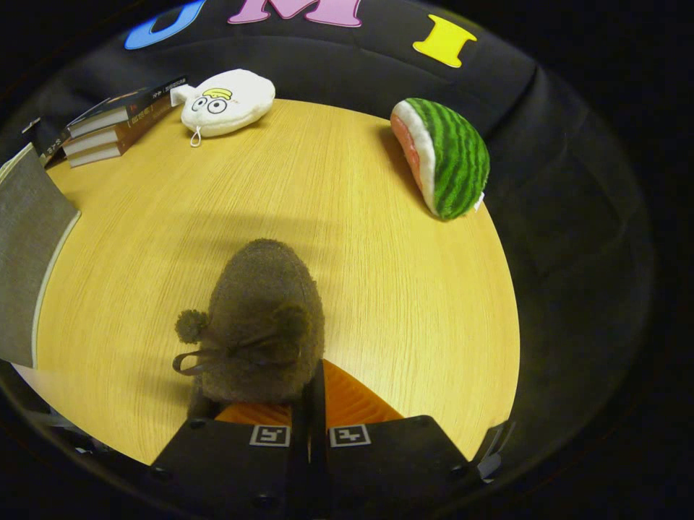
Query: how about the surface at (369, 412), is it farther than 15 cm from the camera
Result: No
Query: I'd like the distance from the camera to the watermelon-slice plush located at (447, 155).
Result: Roughly 26.3 cm
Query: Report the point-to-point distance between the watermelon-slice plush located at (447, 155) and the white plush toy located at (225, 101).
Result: Roughly 33.2 cm
